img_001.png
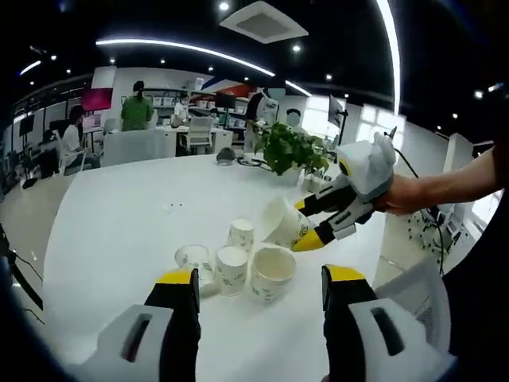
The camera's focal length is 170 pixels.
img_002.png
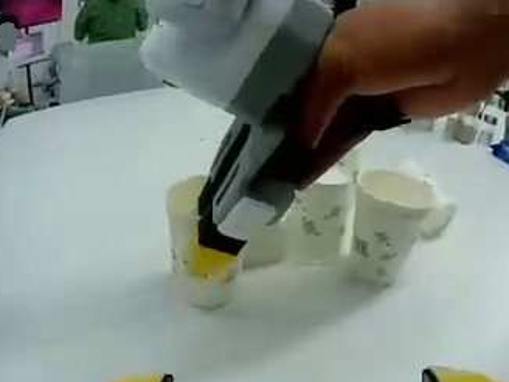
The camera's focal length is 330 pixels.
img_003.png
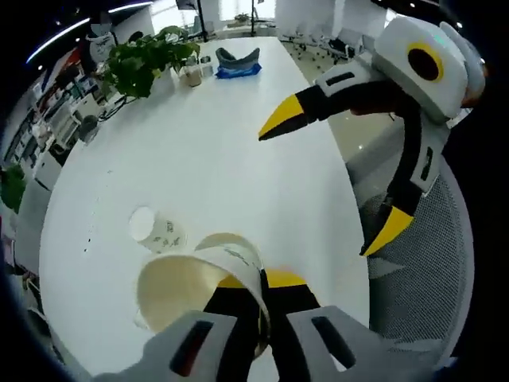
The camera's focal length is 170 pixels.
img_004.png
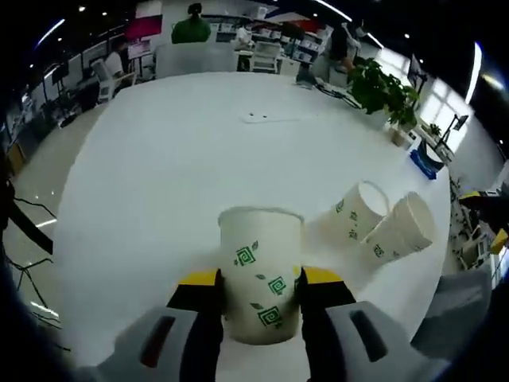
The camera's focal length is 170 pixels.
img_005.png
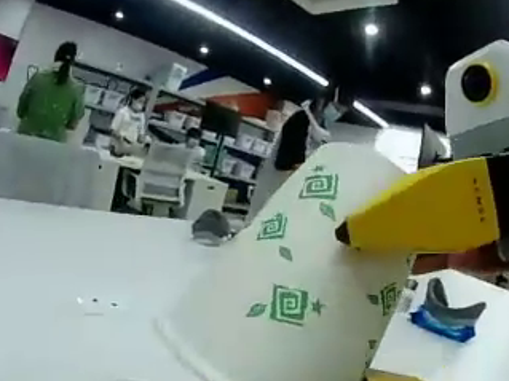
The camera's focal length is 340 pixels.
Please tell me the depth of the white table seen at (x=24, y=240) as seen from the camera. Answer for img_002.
0.33 metres.
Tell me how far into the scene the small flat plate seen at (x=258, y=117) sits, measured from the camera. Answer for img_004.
0.42 metres.
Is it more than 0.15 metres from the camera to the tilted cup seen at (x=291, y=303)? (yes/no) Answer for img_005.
no
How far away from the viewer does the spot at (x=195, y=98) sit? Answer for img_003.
I'd estimate 0.48 metres.
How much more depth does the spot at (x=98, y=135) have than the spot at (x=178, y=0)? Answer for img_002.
Depth difference is 0.54 metres.
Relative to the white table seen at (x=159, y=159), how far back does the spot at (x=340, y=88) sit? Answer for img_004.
Depth difference is 0.76 metres.
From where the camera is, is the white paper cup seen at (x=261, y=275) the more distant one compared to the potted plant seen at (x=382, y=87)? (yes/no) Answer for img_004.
no
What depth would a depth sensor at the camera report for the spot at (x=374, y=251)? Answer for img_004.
About 0.18 metres from the camera.
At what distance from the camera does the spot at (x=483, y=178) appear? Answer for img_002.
The camera is 0.55 metres from the spot at (x=483, y=178).
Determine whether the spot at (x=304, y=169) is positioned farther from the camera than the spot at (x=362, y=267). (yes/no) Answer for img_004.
yes
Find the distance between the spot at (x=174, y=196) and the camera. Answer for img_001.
Approximately 0.58 metres.
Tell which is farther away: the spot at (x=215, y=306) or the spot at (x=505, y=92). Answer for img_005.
Farther: the spot at (x=505, y=92)
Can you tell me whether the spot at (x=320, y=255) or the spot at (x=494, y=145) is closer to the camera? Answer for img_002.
Looks like the spot at (x=320, y=255).
